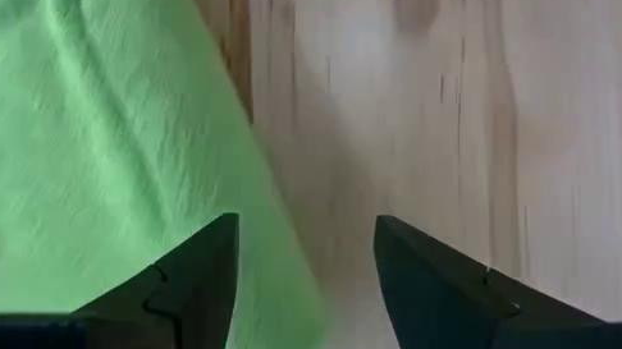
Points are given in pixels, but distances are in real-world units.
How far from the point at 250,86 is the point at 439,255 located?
10.7 cm

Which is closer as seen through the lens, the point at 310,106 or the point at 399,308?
the point at 399,308

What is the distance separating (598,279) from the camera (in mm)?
153

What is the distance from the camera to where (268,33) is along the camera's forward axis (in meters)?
0.162

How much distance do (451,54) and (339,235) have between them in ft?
0.260

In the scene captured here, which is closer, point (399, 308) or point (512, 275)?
point (399, 308)

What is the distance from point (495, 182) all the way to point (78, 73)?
0.167 m

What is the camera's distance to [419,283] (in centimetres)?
8.4

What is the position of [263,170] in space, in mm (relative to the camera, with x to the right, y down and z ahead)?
(-18, -2, 154)

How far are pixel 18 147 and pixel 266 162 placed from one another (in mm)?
111

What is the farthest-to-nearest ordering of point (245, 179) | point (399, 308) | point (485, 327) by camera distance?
point (245, 179), point (399, 308), point (485, 327)

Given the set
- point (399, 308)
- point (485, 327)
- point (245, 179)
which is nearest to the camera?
point (485, 327)

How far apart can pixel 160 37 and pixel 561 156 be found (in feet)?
0.496

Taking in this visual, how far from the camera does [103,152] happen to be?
0.159 meters

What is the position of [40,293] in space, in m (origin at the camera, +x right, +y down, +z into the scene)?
(-0.117, 0.052, 0.170)

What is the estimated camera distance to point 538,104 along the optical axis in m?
0.154

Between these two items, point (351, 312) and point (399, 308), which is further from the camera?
point (351, 312)

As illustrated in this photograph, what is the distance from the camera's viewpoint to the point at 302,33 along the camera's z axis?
0.528 ft

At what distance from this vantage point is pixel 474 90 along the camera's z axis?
15.6 centimetres

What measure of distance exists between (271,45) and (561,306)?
0.429 feet

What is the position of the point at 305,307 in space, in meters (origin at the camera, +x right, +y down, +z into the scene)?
(-0.002, 0.048, 0.150)

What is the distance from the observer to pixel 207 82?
0.151 metres

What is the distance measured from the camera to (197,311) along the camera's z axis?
0.215ft
